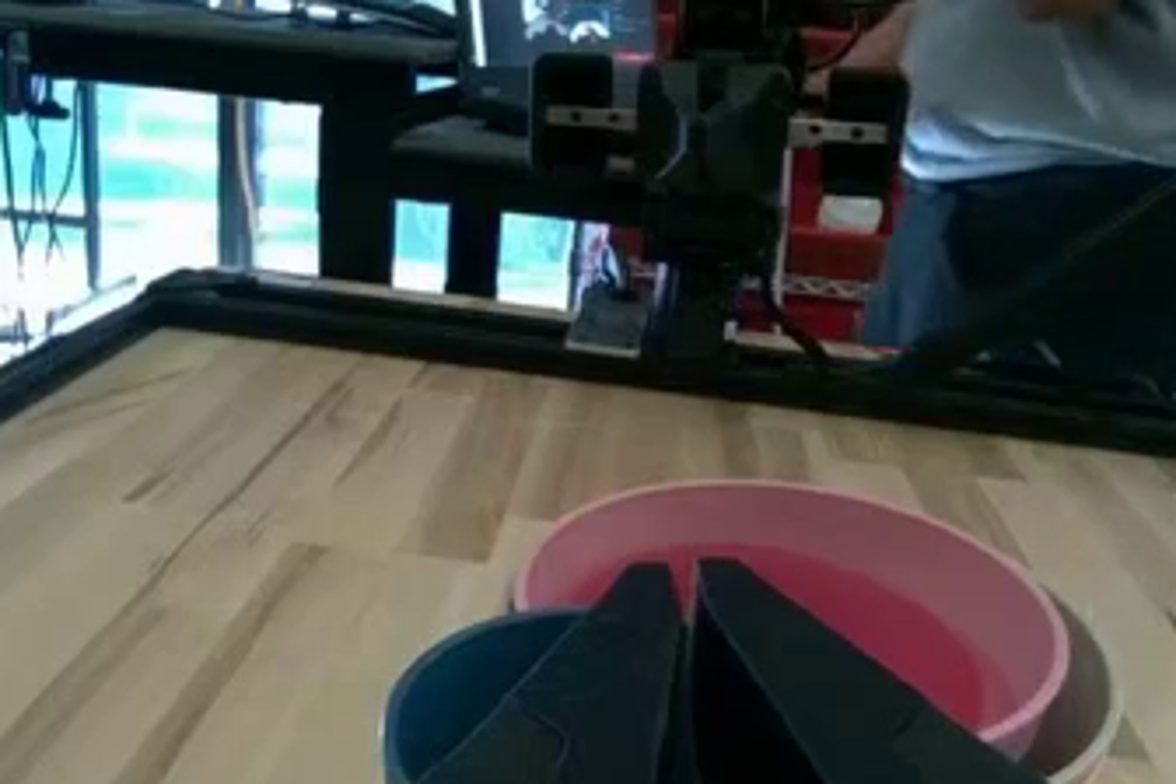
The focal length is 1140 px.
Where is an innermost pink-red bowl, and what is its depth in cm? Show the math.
Position in the image: (918, 593)
Endpoints: (569, 518), (1066, 664)
Size in the image = sqrt((1066 - 569)^2 + (664 - 518)^2) = 518 px
Real size ≈ 14.8 cm
Depth = focal length * real size / size in the image = 1140 * 14.8 / 518 = 32.6 cm
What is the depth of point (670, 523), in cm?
37.6
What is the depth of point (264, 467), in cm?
58.3
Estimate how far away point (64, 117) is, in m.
1.229
